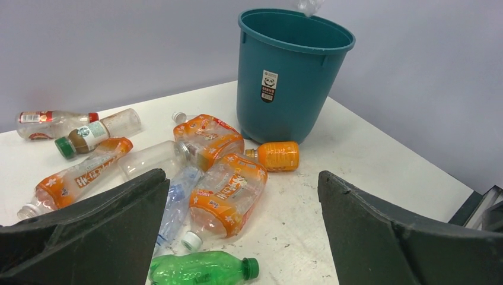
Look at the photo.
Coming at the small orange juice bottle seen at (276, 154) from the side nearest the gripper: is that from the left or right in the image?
left
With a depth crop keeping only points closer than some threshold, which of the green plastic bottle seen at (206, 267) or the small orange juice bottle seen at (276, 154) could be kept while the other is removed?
the green plastic bottle
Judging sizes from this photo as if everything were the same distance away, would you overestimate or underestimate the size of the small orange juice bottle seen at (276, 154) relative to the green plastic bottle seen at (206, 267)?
underestimate
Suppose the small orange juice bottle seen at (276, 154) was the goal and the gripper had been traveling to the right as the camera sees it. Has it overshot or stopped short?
stopped short
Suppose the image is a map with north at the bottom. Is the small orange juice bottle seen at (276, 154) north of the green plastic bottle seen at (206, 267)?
no
